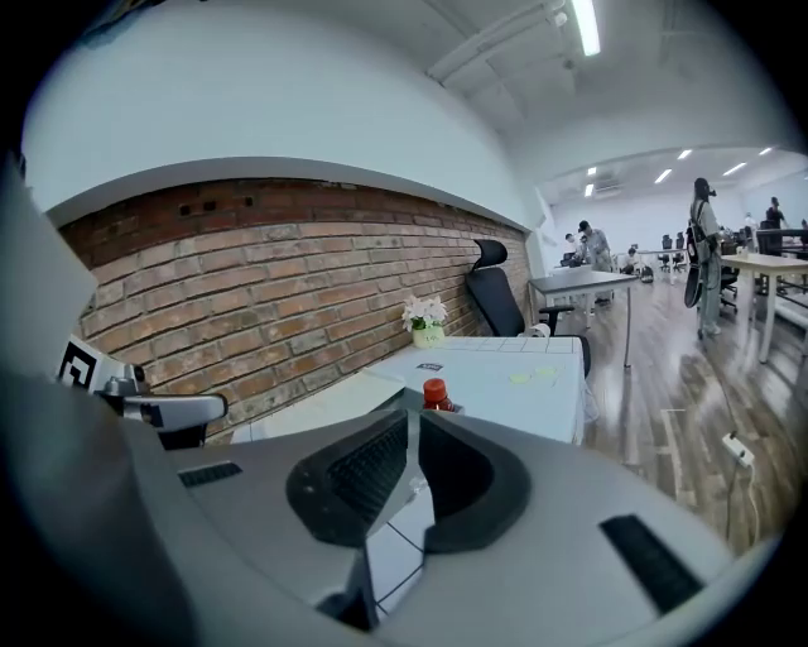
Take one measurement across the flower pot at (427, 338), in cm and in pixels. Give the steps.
Real span ≈ 12.3 cm
Edges: (413, 341), (443, 333)
Span in the image = √((443 − 413)² + (341 − 333)²) = 31 px
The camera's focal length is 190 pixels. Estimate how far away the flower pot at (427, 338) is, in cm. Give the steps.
Distance = focal length × real span ÷ span in the image = 190 × 12.3 ÷ 31 = 75.4 cm
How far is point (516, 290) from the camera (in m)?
1.89
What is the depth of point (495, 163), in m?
1.56
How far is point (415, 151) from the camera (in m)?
0.73
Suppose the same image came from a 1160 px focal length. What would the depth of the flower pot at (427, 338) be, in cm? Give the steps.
Distance = focal length × real span ÷ span in the image = 1160 × 12.3 ÷ 31 = 460.3 cm
